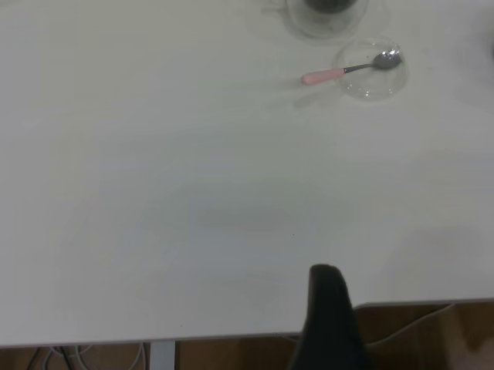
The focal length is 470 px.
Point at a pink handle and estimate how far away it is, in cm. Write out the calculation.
Location: (311, 79)
Endpoints: (301, 81), (343, 70)
Apparent size = sqrt((343 - 301)**2 + (81 - 70)**2) = 43 px
Real size ~ 5.4 cm
Distance = focal length * real size / apparent size = 470 * 5.4 / 43 = 59.0 cm
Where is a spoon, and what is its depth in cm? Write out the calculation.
Location: (388, 59)
Endpoints: (303, 83), (400, 57)
Apparent size = sqrt((400 - 303)**2 + (83 - 57)**2) = 100 px
Real size ~ 12.8 cm
Distance = focal length * real size / apparent size = 470 * 12.8 / 100 = 60.2 cm
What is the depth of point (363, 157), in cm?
53.1
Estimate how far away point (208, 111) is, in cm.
55.7
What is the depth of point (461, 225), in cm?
49.6
